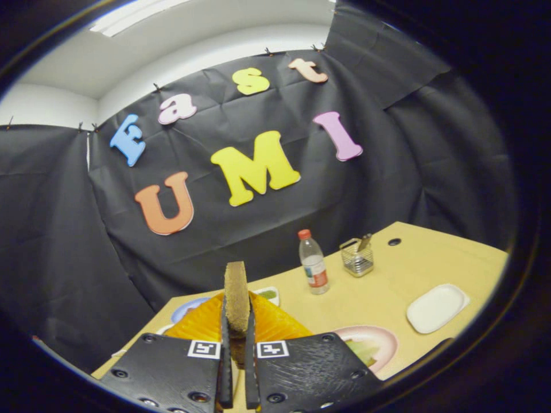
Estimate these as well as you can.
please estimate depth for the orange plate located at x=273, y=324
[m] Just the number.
0.09

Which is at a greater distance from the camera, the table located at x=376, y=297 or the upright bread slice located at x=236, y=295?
table

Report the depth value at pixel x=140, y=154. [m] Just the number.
0.80

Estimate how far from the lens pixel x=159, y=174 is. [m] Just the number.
0.82

